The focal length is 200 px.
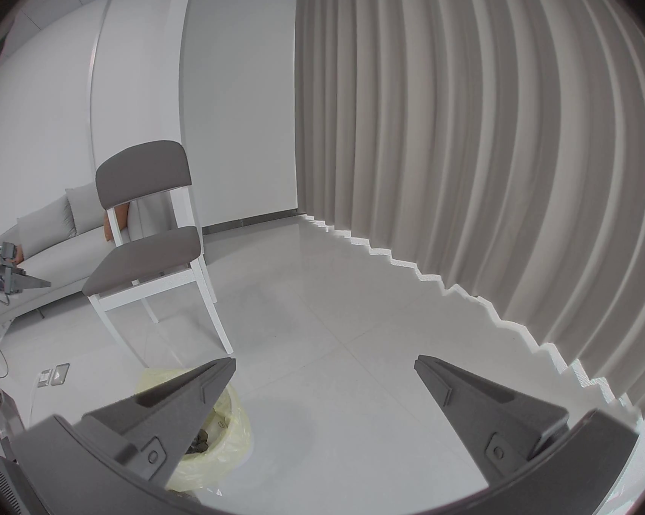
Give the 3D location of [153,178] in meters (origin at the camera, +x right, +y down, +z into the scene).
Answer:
(-0.652, -0.311, 0.585)

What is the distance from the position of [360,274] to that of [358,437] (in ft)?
2.889

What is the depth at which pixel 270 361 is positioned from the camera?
2.166ft

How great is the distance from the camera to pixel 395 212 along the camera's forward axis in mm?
1222

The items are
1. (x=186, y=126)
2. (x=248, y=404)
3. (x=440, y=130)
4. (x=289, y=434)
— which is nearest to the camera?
(x=289, y=434)

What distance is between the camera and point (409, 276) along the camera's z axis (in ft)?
3.821

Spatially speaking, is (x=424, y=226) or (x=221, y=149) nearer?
(x=424, y=226)

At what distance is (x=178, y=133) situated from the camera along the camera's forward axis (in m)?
0.893

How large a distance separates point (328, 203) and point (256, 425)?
5.678 feet

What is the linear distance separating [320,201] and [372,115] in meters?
0.956

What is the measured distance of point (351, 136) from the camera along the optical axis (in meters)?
1.400

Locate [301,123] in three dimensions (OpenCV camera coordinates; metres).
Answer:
(-0.227, -1.434, 1.858)

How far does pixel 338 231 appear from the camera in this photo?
1.890 metres

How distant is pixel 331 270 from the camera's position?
1.236 metres

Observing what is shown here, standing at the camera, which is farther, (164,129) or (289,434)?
(164,129)

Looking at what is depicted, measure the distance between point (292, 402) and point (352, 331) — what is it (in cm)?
37.8

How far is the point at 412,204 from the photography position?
1.105 m

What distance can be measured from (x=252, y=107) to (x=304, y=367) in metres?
2.232

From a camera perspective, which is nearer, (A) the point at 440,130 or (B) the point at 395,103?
(A) the point at 440,130

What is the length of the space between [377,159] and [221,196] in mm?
1530

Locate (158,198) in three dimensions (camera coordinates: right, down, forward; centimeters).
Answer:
(-104.9, -38.4, 100.9)

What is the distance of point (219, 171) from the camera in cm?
172.4

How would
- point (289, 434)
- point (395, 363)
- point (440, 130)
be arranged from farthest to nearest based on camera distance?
point (440, 130) > point (395, 363) > point (289, 434)
